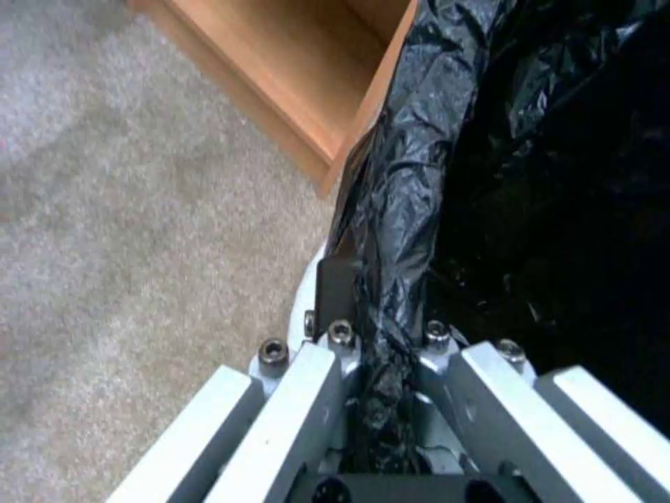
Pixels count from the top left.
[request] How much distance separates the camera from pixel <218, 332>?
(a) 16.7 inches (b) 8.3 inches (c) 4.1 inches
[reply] a
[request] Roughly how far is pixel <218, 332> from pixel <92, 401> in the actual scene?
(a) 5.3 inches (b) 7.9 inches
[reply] a
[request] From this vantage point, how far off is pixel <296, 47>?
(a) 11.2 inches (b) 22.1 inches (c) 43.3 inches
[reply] b
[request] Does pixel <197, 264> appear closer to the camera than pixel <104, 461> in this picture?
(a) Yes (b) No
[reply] b
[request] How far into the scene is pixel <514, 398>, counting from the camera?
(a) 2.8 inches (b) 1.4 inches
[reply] a
